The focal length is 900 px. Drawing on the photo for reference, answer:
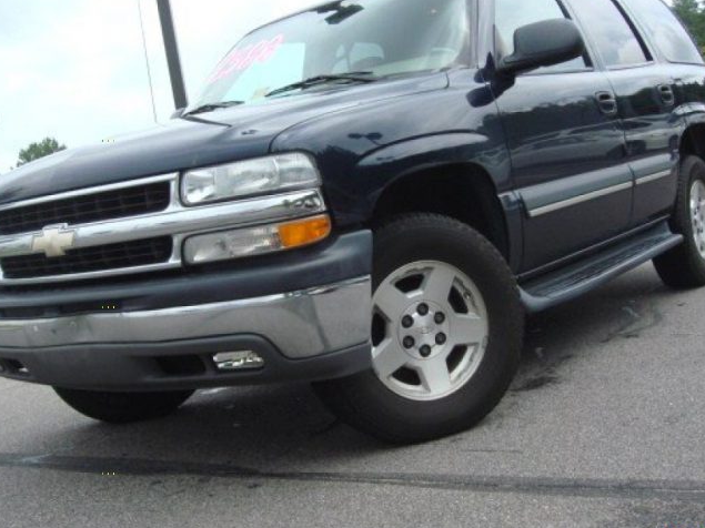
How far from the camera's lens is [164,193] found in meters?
2.93

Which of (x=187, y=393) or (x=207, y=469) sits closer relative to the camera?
(x=207, y=469)

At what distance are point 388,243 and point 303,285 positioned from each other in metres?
0.44

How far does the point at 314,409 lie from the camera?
3.99m

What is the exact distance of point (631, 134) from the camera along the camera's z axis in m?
4.77

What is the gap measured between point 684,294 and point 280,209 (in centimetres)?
368

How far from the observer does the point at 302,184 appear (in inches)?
113

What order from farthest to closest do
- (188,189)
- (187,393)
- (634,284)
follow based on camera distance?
1. (634,284)
2. (187,393)
3. (188,189)

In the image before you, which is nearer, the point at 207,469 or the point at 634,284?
the point at 207,469

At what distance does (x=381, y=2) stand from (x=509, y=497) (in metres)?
2.45

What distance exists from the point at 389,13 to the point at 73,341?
210cm

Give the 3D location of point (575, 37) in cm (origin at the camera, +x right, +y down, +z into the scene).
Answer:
(93, -95, 377)

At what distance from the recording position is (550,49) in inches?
146

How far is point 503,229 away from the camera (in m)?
3.71

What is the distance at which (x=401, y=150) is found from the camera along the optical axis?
10.4 feet

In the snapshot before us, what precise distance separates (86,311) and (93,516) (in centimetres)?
69

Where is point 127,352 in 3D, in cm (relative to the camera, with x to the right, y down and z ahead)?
(-72, 28, 288)

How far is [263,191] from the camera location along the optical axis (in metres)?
2.86

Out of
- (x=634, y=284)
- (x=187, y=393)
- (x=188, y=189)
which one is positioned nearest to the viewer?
(x=188, y=189)

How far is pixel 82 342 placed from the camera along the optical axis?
9.75ft

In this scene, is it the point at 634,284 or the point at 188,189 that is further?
the point at 634,284

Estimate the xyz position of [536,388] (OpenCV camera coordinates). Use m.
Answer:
(0.80, 0.54, 3.94)

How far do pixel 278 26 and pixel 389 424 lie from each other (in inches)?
100.0
